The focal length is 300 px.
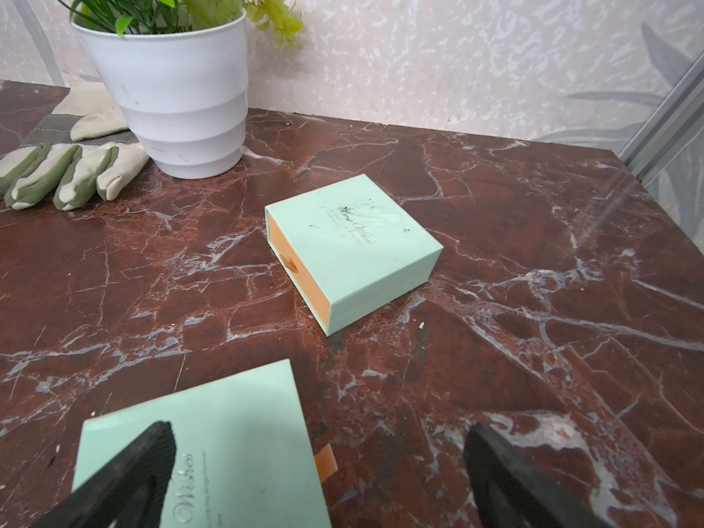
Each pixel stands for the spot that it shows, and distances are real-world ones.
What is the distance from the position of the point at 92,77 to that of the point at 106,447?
52.5 cm

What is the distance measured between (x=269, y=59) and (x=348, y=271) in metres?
0.331

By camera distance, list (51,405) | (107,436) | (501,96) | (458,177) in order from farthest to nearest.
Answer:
(501,96), (458,177), (51,405), (107,436)

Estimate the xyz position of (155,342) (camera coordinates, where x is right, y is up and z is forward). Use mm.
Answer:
(-125, -46, 175)

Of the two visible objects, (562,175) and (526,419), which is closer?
(526,419)

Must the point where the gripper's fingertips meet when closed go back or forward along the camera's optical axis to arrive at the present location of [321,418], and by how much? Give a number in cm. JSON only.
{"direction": "forward", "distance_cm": 6.9}

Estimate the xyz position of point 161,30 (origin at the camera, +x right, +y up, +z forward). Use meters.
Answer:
(-0.145, 0.166, 0.210)

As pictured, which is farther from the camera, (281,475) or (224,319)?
(224,319)

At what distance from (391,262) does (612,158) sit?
36.7cm

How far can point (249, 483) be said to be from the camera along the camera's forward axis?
11.2 centimetres

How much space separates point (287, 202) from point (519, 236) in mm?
207

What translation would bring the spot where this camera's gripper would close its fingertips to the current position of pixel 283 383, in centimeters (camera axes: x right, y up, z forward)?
(-2.2, -0.1, 4.2)

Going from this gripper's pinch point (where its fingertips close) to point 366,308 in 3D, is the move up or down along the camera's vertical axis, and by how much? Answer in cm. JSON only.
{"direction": "up", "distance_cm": 2.3}

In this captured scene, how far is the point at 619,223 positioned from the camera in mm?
313

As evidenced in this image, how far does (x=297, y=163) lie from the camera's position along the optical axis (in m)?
0.317

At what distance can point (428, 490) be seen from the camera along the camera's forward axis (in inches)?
5.96

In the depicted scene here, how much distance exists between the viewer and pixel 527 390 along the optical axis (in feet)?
0.633

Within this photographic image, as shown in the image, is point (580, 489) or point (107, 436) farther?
point (580, 489)

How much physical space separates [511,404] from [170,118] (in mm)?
304

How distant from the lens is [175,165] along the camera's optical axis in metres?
0.262

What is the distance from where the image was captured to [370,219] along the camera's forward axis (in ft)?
0.713

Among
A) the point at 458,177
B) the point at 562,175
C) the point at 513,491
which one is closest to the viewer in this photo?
the point at 513,491

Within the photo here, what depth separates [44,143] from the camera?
271 mm

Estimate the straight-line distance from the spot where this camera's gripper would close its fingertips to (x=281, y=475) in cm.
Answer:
3.8

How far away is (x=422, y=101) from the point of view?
1.319ft

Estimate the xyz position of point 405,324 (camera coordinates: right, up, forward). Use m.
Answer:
(0.035, -0.038, 0.209)

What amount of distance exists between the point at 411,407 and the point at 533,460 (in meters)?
0.065
